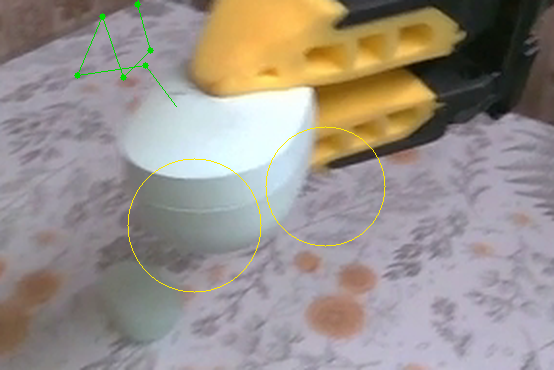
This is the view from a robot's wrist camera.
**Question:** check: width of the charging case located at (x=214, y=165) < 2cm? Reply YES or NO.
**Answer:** NO

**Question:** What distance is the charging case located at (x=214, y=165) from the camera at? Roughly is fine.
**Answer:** 16cm

